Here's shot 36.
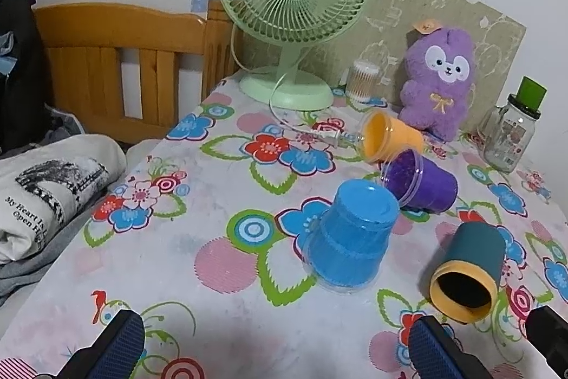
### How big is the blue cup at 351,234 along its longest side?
Approx. 9.7 cm.

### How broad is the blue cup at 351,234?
Approx. 6.4 cm.

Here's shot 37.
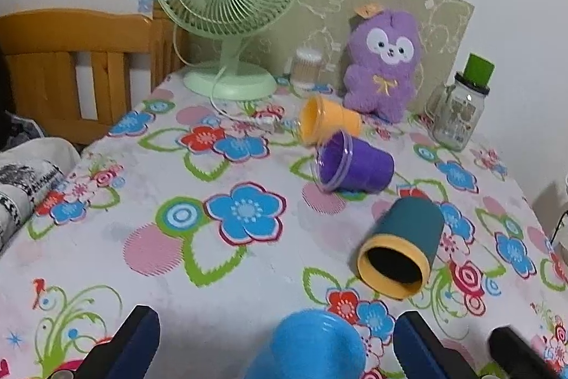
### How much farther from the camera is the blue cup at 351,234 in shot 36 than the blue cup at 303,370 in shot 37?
9.4 cm.

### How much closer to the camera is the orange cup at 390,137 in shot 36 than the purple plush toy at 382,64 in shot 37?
12.7 cm.

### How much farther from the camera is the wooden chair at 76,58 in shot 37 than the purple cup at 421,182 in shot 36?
31.3 cm.

